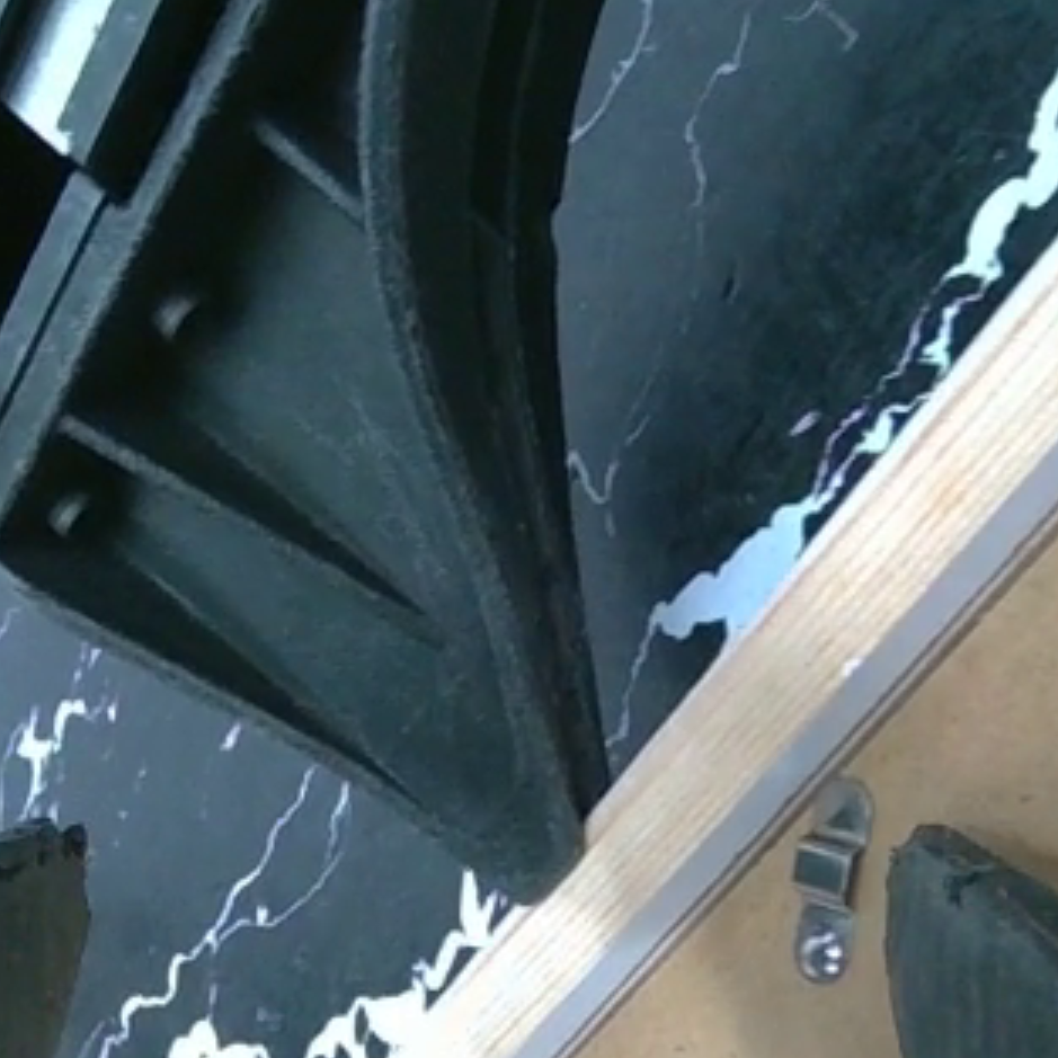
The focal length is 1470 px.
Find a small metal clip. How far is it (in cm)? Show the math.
Pixel: (829, 850)
Edge pixels: (809, 978), (841, 777)
Size in the image = √((841 − 809)² + (978 − 777)²) = 204 px
True size ≈ 2.3 cm
Distance from the camera = focal length × true size / size in the image = 1470 × 2.3 / 204 = 16.6 cm
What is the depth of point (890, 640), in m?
0.150
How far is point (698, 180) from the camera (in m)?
0.205
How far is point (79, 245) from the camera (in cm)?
14.6
